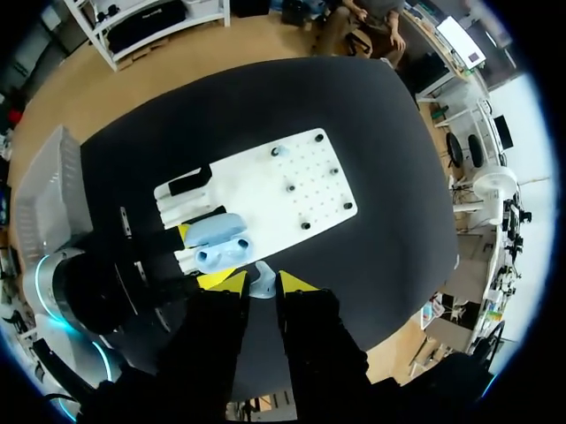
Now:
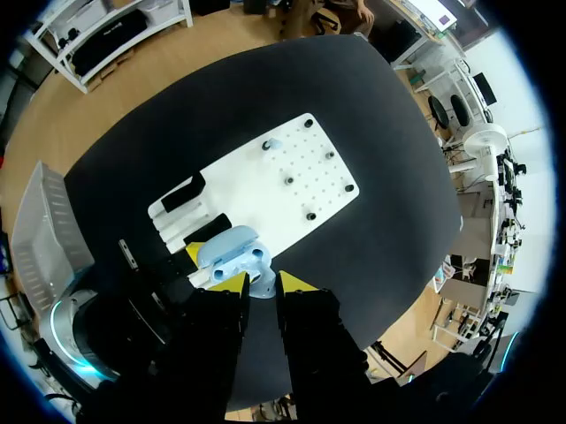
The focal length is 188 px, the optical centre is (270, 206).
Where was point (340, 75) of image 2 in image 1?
[358, 97]
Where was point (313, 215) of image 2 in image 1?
[308, 225]
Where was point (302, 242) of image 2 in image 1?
[293, 249]
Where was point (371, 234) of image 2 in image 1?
[363, 254]
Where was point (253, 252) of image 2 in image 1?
[238, 242]
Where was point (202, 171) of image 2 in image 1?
[211, 165]
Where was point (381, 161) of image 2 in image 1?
[384, 185]
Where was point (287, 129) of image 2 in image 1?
[298, 140]
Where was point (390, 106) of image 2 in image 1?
[402, 134]
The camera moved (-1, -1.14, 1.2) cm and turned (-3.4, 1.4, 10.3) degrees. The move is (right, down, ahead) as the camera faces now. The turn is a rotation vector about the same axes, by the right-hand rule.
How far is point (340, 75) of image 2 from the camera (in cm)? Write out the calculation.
In image 1: (358, 97)
Lens distortion: too large to triangulate
Estimated depth: about 30.6 cm
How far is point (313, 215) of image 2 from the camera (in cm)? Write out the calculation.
In image 1: (308, 225)
Lens distortion: small
With the camera's turn undone = (308, 225) rotated by (3.4, -1.4, -10.3) degrees = (305, 207)
Parallax in x = 305 - 313 = -8 px, too small to triangulate
Estimated depth: about 26.5 cm
